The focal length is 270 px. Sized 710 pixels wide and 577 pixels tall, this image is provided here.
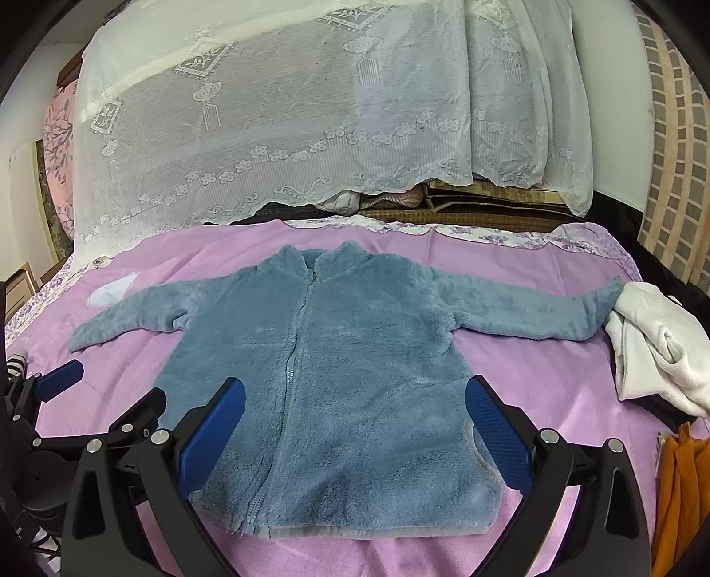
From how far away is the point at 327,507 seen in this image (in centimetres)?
13.7

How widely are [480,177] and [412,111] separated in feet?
0.780

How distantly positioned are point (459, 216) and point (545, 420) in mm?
574

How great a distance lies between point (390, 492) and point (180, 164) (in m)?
0.916

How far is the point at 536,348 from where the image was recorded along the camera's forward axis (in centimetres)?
28.5

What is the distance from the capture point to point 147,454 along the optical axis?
53 millimetres

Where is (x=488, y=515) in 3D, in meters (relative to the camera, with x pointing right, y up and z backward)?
(0.091, -0.148, -0.130)

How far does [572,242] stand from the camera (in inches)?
18.30

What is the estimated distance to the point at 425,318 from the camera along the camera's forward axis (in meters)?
0.324

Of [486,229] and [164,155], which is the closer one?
[486,229]

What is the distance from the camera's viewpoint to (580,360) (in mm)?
255

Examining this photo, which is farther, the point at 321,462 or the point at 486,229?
the point at 486,229

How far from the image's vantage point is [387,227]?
0.568 metres

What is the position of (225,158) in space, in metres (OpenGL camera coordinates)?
(-0.375, 0.411, -0.637)

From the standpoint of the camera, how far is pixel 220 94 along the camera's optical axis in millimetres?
527

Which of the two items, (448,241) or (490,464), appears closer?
(490,464)

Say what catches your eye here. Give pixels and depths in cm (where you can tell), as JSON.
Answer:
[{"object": "small blue fleece jacket", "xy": [337, 376], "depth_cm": 25.2}, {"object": "pink bedspread", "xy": [533, 381], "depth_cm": 24.3}, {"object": "white garment", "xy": [657, 341]}]
